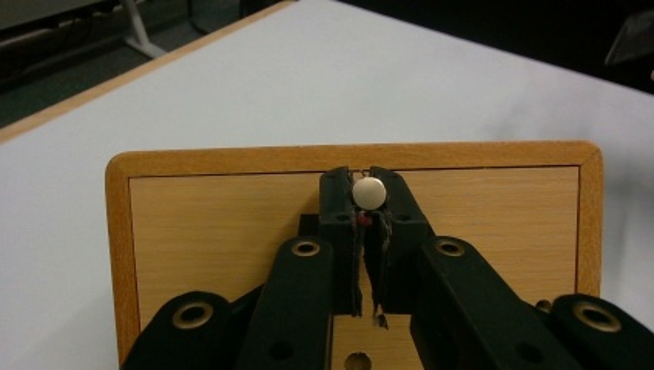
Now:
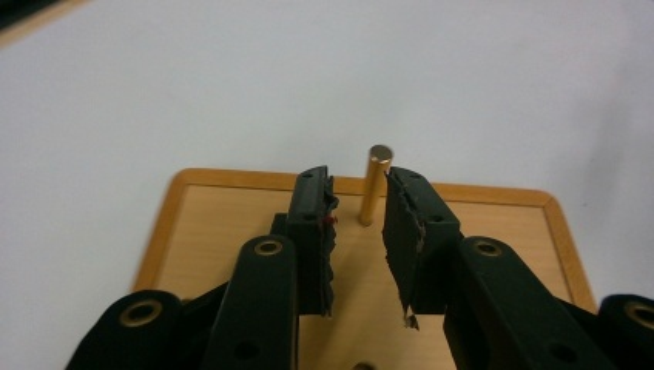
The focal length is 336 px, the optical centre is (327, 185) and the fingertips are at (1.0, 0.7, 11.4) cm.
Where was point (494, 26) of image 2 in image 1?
[444, 74]
